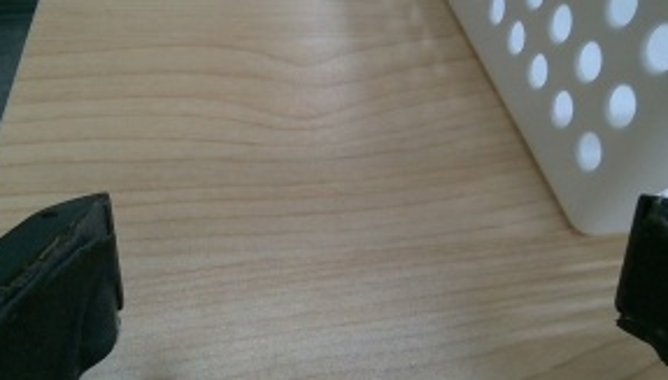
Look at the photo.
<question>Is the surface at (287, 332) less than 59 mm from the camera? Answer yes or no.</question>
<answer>no</answer>
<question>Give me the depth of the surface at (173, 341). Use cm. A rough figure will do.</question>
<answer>11 cm</answer>
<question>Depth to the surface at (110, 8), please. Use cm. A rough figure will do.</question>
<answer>18 cm</answer>
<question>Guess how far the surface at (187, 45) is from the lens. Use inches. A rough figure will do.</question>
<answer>7 in</answer>
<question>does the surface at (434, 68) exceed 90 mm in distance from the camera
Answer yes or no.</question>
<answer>yes</answer>
